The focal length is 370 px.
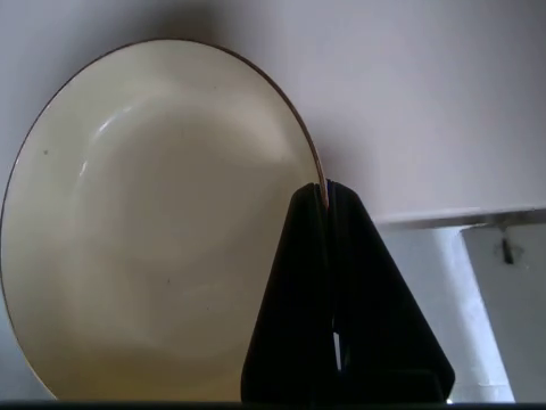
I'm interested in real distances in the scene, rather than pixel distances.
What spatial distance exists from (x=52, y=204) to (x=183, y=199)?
0.193 ft

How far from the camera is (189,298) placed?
0.16 m

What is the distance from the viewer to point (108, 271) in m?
0.17

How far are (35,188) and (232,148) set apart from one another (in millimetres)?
88

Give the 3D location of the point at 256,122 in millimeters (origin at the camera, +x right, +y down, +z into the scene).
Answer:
(-6, -33, 152)

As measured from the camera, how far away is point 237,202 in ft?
0.53

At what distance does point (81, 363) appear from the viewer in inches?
5.95

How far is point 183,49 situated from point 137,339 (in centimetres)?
11.8

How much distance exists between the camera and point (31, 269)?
16.5 centimetres

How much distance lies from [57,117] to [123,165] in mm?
33

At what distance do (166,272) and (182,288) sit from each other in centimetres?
1.0

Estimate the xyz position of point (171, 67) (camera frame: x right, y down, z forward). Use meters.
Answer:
(-0.041, -0.055, 0.155)

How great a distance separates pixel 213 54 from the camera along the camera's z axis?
0.474 feet

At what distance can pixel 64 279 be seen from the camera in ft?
0.55

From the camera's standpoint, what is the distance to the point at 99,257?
0.17 metres

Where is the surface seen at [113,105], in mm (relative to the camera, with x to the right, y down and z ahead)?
(-69, -44, 169)

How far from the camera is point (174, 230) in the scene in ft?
0.55

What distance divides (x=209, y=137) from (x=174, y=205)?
3.4 cm
